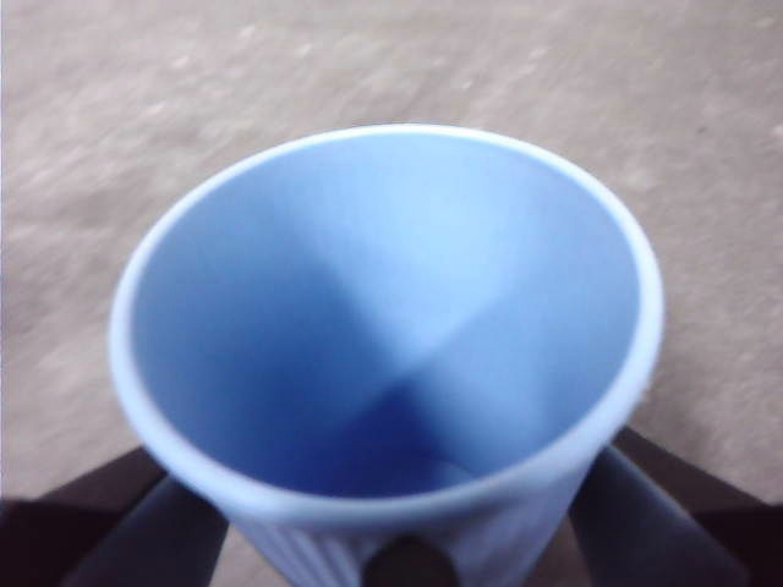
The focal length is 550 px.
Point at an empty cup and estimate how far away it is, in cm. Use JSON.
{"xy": [392, 330], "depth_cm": 14.1}
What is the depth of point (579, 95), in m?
0.352
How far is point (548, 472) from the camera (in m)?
0.060
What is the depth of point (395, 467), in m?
0.169
